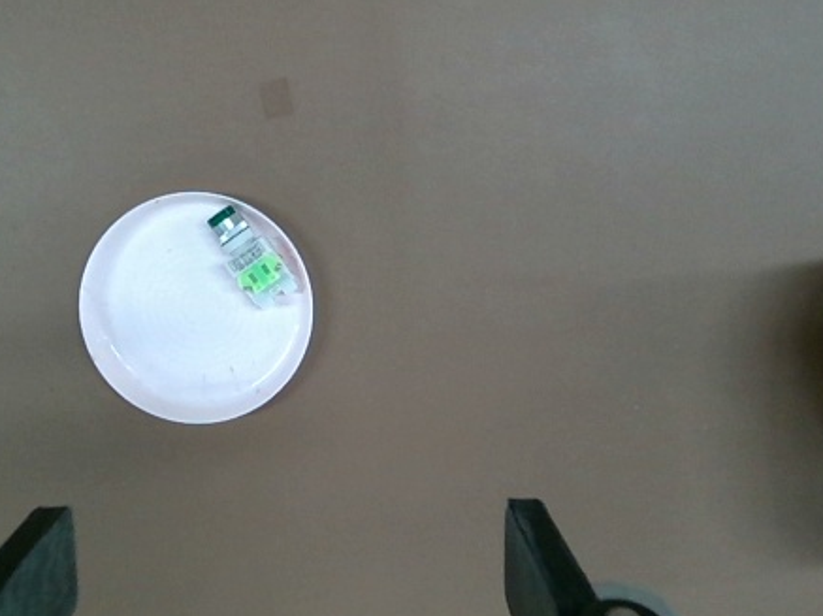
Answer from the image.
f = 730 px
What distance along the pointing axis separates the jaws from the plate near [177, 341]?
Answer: 16.7 inches.
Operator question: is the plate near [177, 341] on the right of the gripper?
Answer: No.
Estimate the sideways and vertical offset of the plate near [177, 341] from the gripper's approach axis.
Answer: Left 4.8 inches, then down 2.2 inches.
